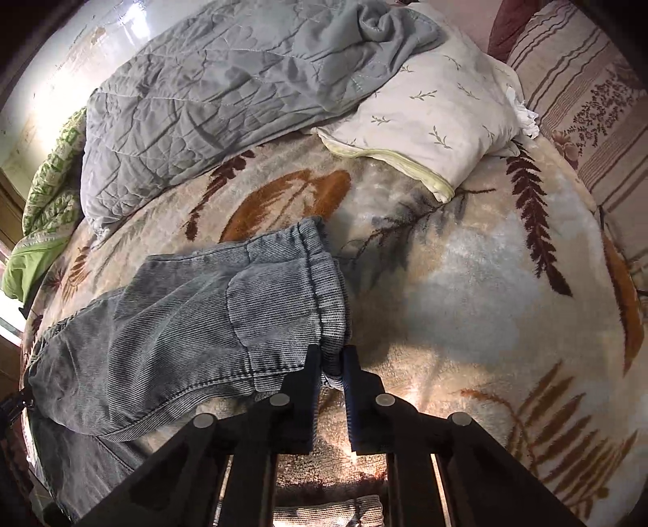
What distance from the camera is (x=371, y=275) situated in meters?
0.17

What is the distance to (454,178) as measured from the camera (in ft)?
0.55

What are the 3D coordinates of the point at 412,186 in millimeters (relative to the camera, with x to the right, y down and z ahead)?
(73, -87, 196)

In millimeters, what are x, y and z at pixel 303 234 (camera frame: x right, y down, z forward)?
(-18, -37, 177)

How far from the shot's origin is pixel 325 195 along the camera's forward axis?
0.23 m

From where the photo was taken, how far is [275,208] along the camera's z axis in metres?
0.23

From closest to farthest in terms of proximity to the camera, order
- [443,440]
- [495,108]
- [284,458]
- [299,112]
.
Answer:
[443,440] < [284,458] < [495,108] < [299,112]

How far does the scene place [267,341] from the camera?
12.9 centimetres

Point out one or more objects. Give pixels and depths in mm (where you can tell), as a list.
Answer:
- white pillow (425, 121): 172 mm
- striped cushion (587, 102)
- grey quilted blanket (223, 102): 208 mm

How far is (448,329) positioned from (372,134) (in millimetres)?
193

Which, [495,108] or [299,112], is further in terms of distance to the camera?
[299,112]

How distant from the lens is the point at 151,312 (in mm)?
146

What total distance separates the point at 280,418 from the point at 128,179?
39.6 cm

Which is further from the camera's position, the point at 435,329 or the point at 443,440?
the point at 435,329

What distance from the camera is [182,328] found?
13.5 cm

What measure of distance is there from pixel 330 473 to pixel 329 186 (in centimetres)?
23.6

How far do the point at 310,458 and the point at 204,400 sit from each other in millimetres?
75

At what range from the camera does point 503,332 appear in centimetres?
12.3
